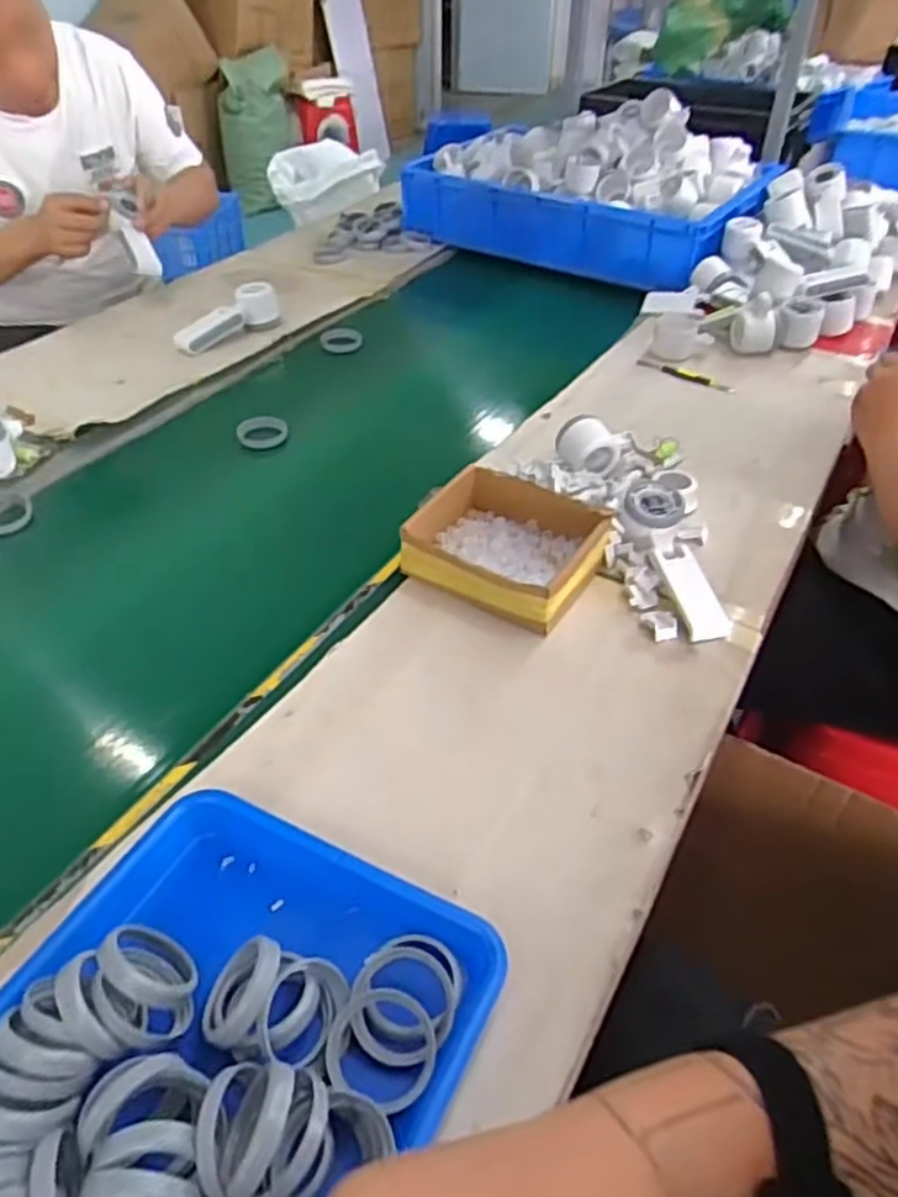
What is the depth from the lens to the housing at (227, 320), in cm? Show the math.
Opposite edges: (173, 338), (279, 300)
True size parallel to the image plane: about 17.0 cm
Apparent size = sqrt((279 - 173)^2 + (338 - 300)^2) = 113 px
Focal length: about 810 px
Depth = focal length * true size / apparent size = 810 * 17.0 / 113 = 121.9 cm
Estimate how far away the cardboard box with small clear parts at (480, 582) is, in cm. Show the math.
Opposite edges: (420, 507), (590, 583)
True size parallel to the image plane: about 17.8 cm
Apparent size = sqrt((590 - 420)^2 + (583 - 507)^2) = 186 px
Depth = focal length * true size / apparent size = 810 * 17.8 / 186 = 77.5 cm
